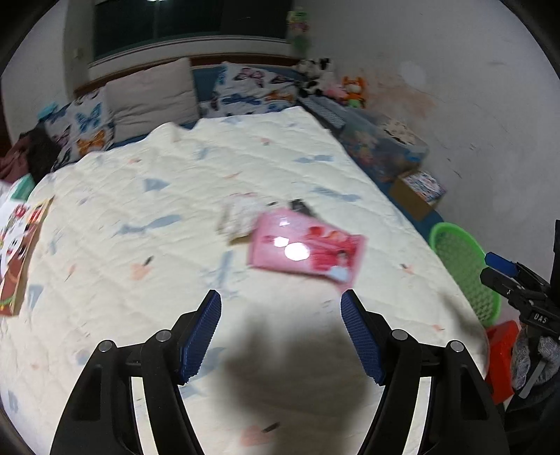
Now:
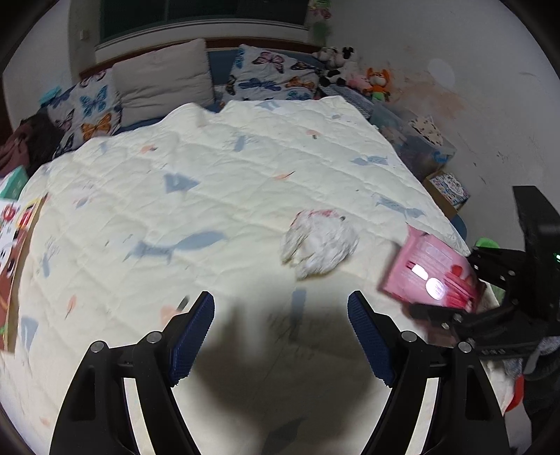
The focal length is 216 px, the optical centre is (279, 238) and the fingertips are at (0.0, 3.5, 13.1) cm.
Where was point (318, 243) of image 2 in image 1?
[234, 213]
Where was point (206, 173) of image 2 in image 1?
[175, 176]
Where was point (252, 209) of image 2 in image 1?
[204, 199]
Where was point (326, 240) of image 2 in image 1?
[240, 211]
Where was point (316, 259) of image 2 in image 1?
[233, 224]
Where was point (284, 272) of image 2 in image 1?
[218, 239]
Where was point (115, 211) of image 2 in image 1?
[108, 206]
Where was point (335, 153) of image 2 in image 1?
[282, 155]
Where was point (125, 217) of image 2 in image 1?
[115, 209]
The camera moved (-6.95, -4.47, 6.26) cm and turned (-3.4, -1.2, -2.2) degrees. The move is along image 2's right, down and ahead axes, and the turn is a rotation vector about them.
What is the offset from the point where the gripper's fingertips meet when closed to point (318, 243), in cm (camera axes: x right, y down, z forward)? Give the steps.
Same point in image 1: (234, 213)
Lens distortion: small
With the camera's turn undone = (234, 213) rotated by (3.4, 1.2, 2.2) degrees = (240, 198)
Parallax in x = 240 − 318 = -78 px
Pixels from centre = 240 − 279 = -39 px
Depth = (focal length × move right − pixels from centre × move ahead) / parallax = (216 × (-6.95) − (-39) × 6.26) / (-78) = (-1501.2 − (-244.14)) / (-78) = -1257.06 / (-78) = 16.1 cm
Right of the camera = (x − centre x) × depth / focal length = (318 − 279) × 16.1 / 216 = 2.9 cm
Down from the camera = (y − centre y) × depth / focal length = (243 − 238) × 16.1 / 216 = 0.4 cm
Offset = (right, down, depth) − fingertips = (2.9, 0.4, 16.1) − (0.0, 3.5, 13.1) = (2.9, -3.1, 3.0) cm
Is that point where the fingertips would close? no
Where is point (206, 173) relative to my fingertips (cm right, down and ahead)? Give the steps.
Same point in image 1: (175, 176)
Lens distortion: too large to triangulate
Depth ≈ 24.7 cm
Right of the camera ≈ -8.9 cm
Down from the camera ≈ -8.0 cm
Offset = (right, down, depth) − fingertips = (-8.9, -8.0, 24.7) − (0.0, 3.5, 13.1) = (-8.9, -11.5, 11.6) cm
Is that point where the fingertips would close? no
